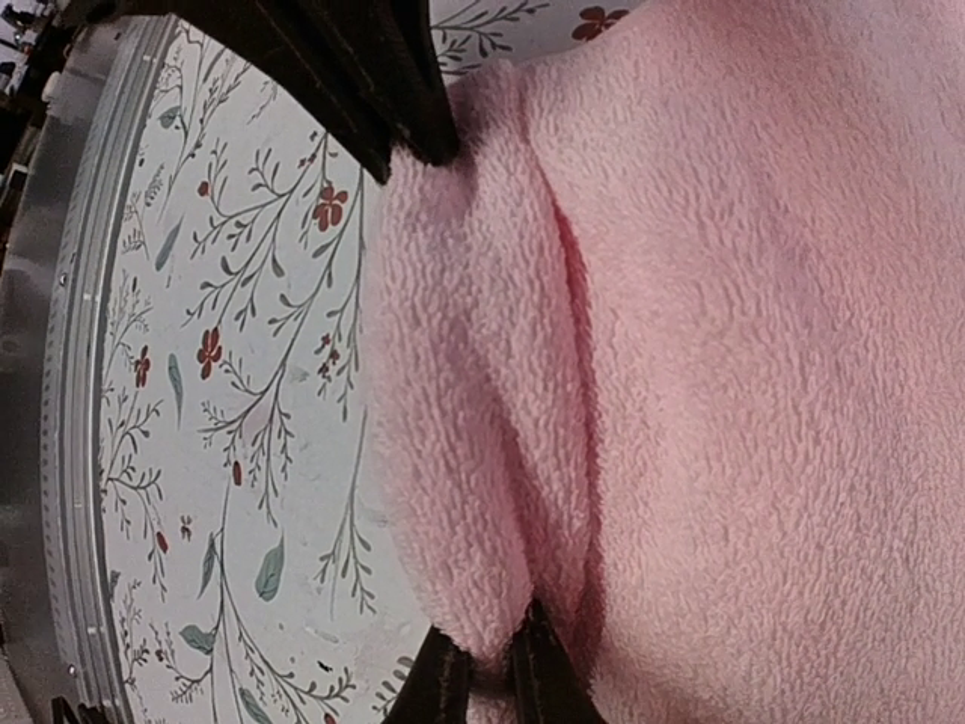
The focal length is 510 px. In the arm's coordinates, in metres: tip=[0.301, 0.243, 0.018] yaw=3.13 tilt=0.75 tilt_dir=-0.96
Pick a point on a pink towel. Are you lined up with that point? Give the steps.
Pink towel: at (724, 364)
Spot straight below the gripper: (521, 601)
Error right in the image ≈ 0.045 m
Error up in the image ≈ 0.048 m
Image right, in the arm's axes = (cos(yaw), sin(yaw)) = (cos(3.13), sin(3.13)) = (-1.000, 0.012)
Image up, in the arm's axes = (-sin(yaw), cos(yaw)) = (-0.012, -1.000)
Move = error right × image right + error up × image up = 0.045 × (-1.000, 0.012) + 0.048 × (-0.012, -1.000) = (-0.046, -0.047) m
Target = tip + move = (0.301, 0.243) + (-0.046, -0.047) = (0.255, 0.196) m
Distance to move = √((-0.046)² + (-0.047)²) = 0.066 m
Lined up (within 0.02 m)? 0.066 ≥ 0.02, so no
